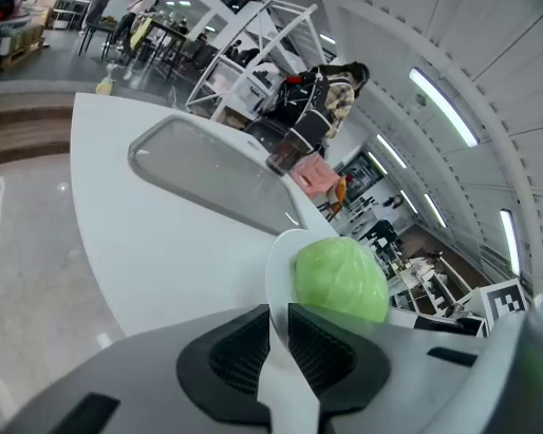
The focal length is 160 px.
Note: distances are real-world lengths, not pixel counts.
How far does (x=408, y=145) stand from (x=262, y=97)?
386.2cm

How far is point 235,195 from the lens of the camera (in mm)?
275

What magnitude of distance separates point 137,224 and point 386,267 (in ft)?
13.340

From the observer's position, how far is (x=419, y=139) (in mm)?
2399

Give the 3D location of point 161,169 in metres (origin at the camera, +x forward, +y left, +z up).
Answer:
(0.196, 0.153, 0.067)

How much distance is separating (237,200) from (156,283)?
18.0 centimetres

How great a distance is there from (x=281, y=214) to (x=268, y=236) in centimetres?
8.3

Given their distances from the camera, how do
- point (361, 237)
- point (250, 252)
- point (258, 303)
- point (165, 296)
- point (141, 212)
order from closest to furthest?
point (165, 296)
point (141, 212)
point (258, 303)
point (250, 252)
point (361, 237)

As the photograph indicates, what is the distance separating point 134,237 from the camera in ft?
0.419

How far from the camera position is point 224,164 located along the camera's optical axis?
32.3cm

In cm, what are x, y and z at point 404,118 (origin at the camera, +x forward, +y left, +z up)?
(241.9, -270.8, 208.6)

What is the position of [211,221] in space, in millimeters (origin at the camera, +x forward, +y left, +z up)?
(209, 80, -5)

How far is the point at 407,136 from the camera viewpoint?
2890 mm

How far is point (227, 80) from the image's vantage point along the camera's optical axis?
1431 mm

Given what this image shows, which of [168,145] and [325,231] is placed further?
[325,231]

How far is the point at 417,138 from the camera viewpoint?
2419 millimetres

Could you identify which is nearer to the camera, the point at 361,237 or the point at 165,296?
the point at 165,296

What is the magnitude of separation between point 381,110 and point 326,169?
8.663 feet

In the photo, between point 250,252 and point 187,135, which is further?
point 187,135

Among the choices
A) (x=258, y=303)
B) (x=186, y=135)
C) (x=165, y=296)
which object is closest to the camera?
(x=165, y=296)

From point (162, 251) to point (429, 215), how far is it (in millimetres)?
6601

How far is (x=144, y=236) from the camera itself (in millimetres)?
135

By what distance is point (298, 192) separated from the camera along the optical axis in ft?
1.830
